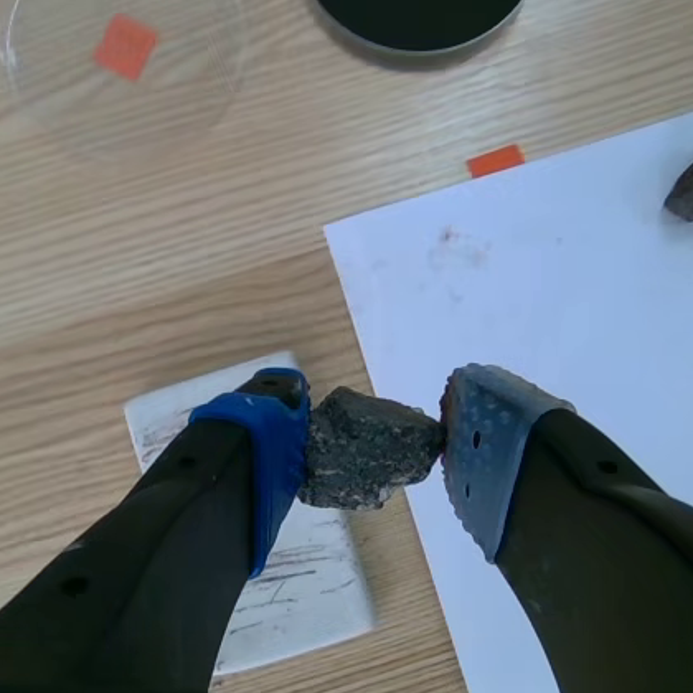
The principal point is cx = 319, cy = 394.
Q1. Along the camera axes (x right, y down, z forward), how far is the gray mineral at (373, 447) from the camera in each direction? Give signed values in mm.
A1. (11, 11, 131)

